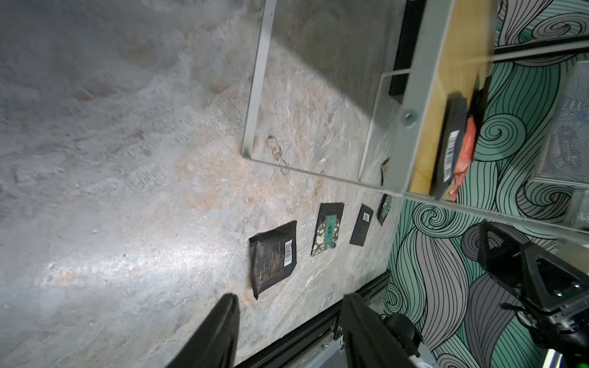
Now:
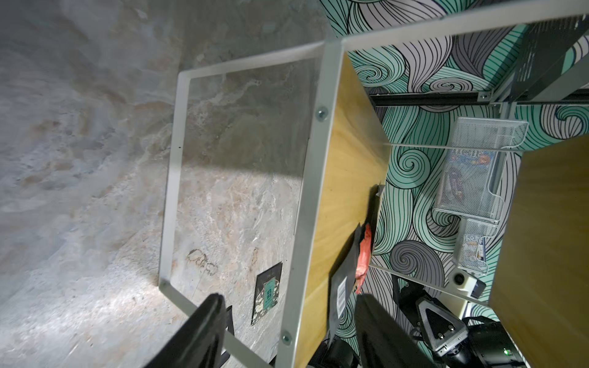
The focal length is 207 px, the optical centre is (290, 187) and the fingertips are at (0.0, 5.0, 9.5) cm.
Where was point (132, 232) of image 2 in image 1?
[226, 84]
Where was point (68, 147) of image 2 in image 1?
out of view
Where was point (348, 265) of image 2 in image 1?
[461, 122]
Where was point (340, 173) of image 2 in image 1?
out of view
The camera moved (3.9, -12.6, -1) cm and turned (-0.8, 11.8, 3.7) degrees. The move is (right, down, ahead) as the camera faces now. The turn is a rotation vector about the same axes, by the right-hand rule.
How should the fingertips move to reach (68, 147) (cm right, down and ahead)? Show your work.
Same point in image 1: out of view, so can't triangulate
Depth by eye ≈ 14.4 cm
Right of the camera ≈ -15.6 cm
Down from the camera ≈ -2.6 cm
From the fingertips = (right, down, depth) - fingertips = (-15.6, -2.6, 14.4) - (0.0, 5.0, 9.5) = (-15.6, -7.6, 4.9) cm
If I closed now, would that point be between the fingertips? no
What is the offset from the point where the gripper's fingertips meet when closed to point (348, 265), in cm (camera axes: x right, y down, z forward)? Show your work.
Same point in image 1: (461, 122)
Lens distortion: small
Corrected for the turn = (461, 122) rotated by (0.8, -11.8, -3.7) degrees = (396, 119)
Disparity in y = 119 - 265 = -146 px
Pixels from centre = 119 - 187 = -68 px
Depth = (focal length · move down - pixels from centre · move ahead) / disparity = (207 · (-12.6) - (-68) · (-1)) / (-146) = (-2608.2 - 68) / (-146) = -2676.2 / (-146) = 18.3 cm
Right of the camera ≈ 5.2 cm
Down from the camera ≈ 6.5 cm
From the fingertips = (right, down, depth) - fingertips = (5.2, 6.5, 18.3) - (0.0, 5.0, 9.5) = (5.2, 1.5, 8.8) cm
If I closed now, would that point be between the fingertips? no
